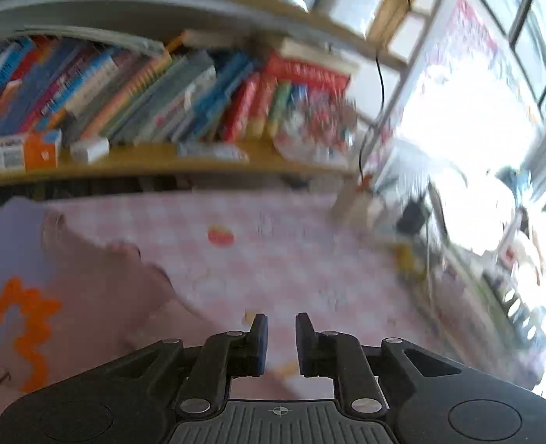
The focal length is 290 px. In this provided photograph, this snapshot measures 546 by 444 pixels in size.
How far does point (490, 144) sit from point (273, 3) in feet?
5.98

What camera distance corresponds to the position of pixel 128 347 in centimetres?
22.7

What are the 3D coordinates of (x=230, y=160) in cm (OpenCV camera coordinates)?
(-7.4, -10.8, 50.2)

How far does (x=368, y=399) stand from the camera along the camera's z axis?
5.7cm

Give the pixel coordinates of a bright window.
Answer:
(476, 136)

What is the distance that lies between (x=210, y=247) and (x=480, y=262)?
0.47 metres

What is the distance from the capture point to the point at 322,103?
1.806 feet

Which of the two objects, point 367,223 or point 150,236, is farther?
point 367,223

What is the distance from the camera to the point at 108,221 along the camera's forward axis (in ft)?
1.16

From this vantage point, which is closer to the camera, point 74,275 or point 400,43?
point 74,275

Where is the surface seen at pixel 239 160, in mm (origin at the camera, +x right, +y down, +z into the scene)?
(-59, -109, 508)

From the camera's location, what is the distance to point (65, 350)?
196 mm

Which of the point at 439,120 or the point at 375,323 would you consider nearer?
the point at 375,323

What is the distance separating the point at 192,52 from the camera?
41.9 cm

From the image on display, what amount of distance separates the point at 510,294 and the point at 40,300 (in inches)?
25.30

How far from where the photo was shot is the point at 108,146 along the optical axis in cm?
40.9

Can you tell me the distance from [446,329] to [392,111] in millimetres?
435

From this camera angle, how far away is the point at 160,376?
6.6 cm
